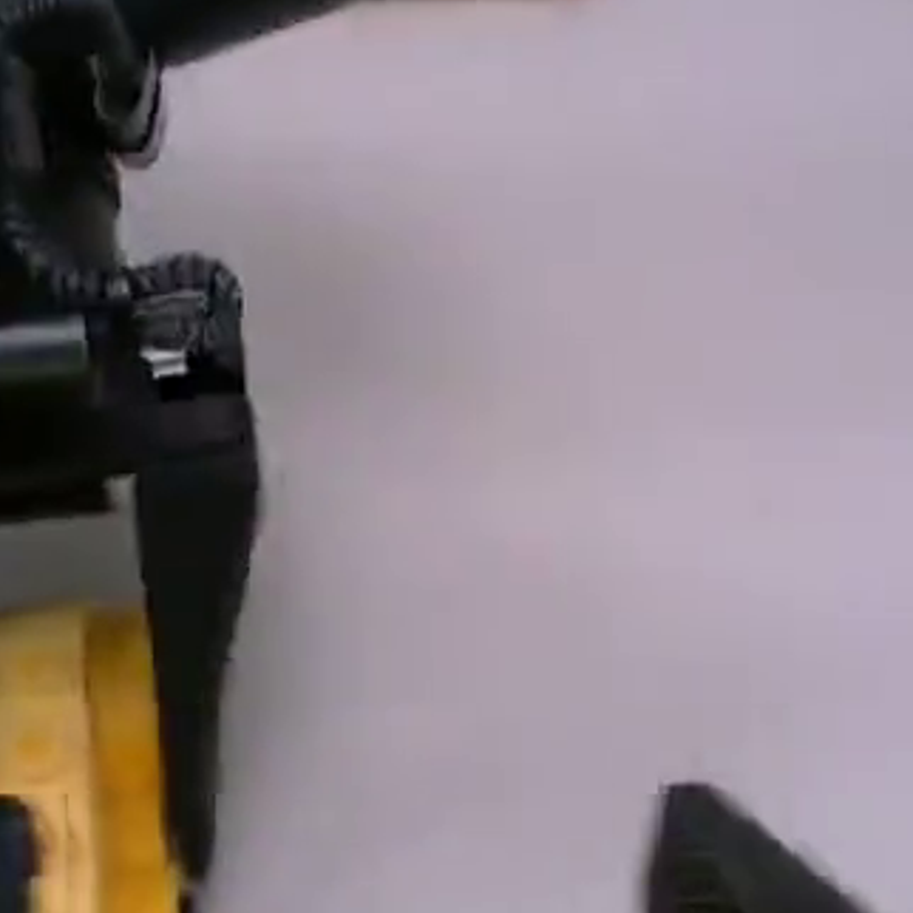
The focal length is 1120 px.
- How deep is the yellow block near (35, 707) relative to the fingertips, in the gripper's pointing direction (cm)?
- 7.8 centimetres.
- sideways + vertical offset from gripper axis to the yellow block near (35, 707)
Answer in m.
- Go 0.053 metres left and 0.049 metres down.
